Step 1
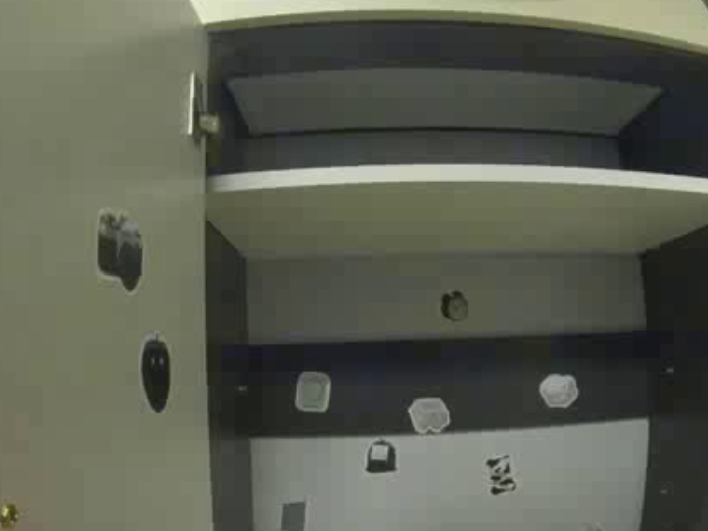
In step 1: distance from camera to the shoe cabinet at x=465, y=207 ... 45.8cm.
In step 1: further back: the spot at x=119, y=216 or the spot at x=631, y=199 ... The spot at x=631, y=199.
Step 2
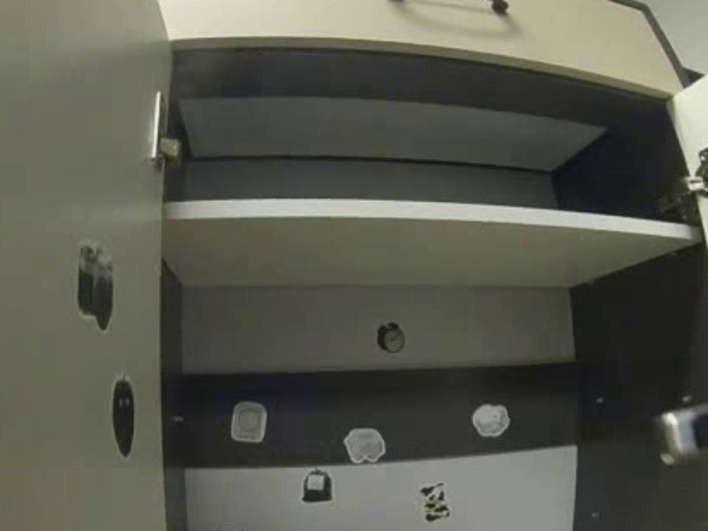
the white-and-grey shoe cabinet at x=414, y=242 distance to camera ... 46.4cm.
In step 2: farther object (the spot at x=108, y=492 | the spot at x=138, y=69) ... The spot at x=138, y=69.
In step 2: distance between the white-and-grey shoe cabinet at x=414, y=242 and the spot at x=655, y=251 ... 25.8cm.
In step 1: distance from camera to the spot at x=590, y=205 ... 45.1cm.
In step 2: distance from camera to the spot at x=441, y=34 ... 43.2cm.
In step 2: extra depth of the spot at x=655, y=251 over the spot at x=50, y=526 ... 37.9cm.
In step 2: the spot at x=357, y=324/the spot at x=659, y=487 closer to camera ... The spot at x=659, y=487.
